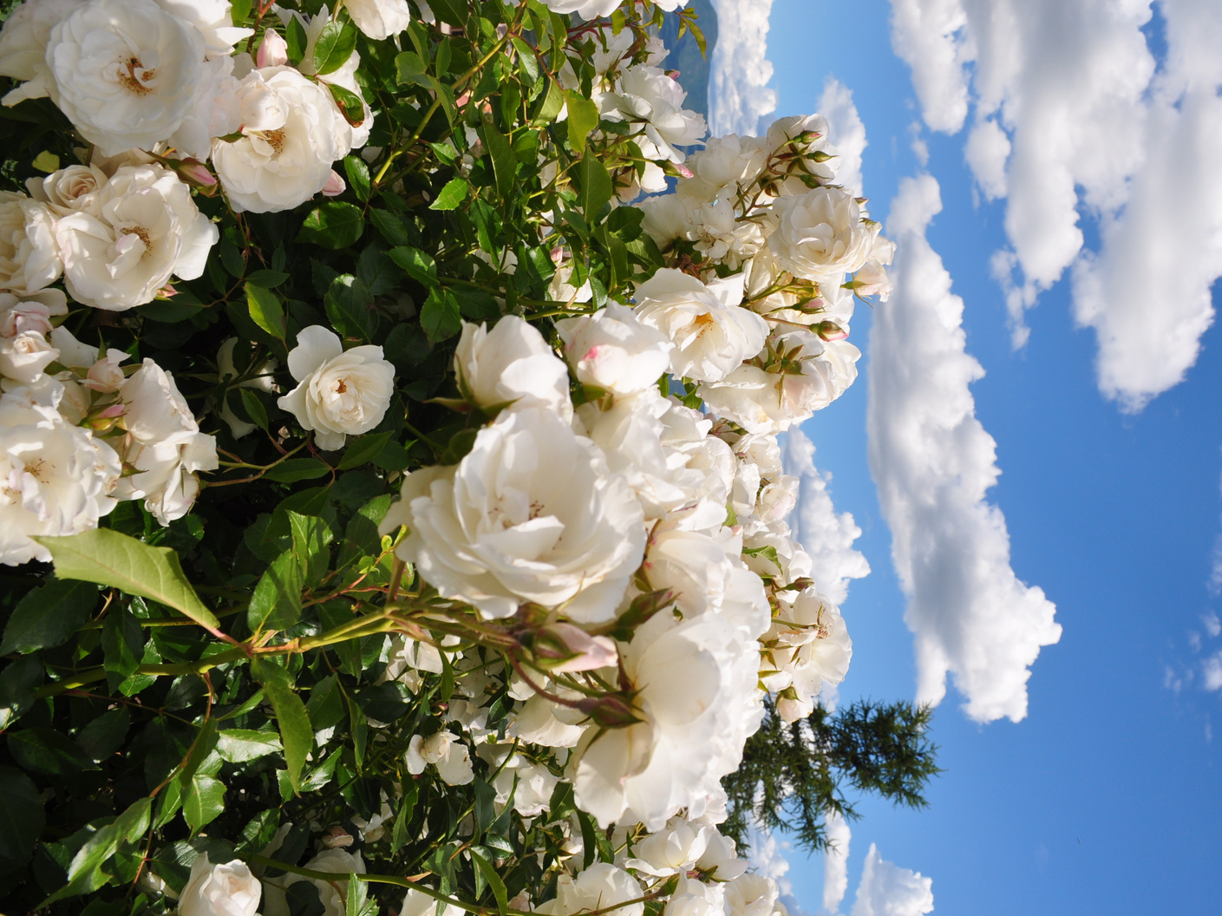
**Question:** Estimate the camera's range to the green leaf near (128, 569). Measure in inches.
**Answer:** 10.0 in

**Question:** How distant is the white rose near (524, 521) from the green leaf near (128, 569)? Measure in inches.
**Answer:** 4.8 in

**Question:** As seen in the photo, which lies farther from the camera: the white rose near (524, 521) or point (98, 24)?
**Answer:** point (98, 24)

**Question:** For this image, determine the depth of point (154, 194). Measure in inches.
**Answer:** 12.7 in

**Question:** How far into the scene is point (520, 576), counting from the camera? Measure in inches.
**Answer:** 8.9 in

